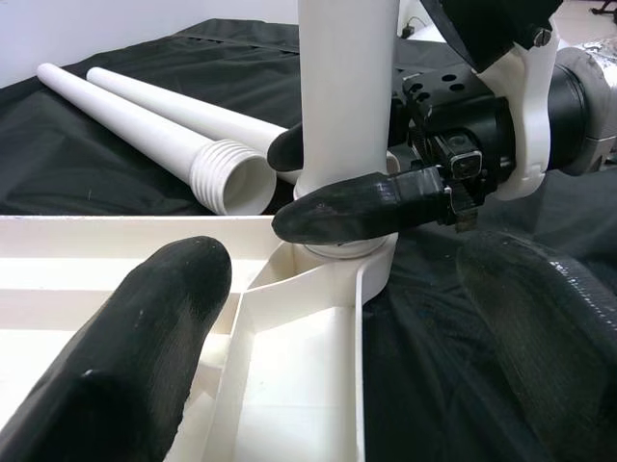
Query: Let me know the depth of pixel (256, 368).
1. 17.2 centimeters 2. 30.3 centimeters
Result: 1.
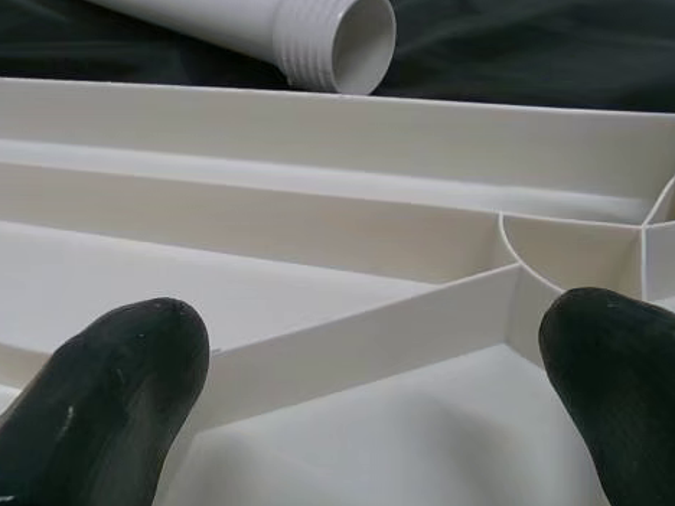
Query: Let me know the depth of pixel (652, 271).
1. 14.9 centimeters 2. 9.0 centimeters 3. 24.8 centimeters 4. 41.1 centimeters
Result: 1.
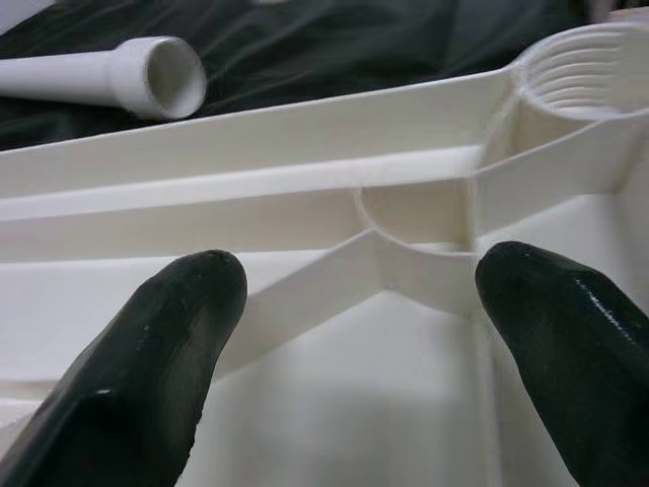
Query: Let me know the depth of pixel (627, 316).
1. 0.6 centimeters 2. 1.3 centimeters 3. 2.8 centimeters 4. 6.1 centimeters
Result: 4.
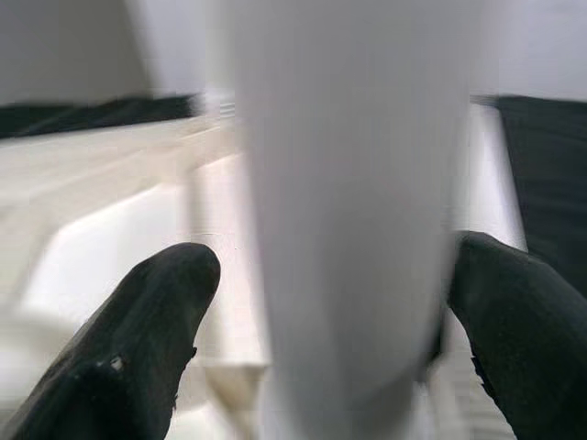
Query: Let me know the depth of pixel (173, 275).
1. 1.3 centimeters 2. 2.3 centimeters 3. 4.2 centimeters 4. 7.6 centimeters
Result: 4.
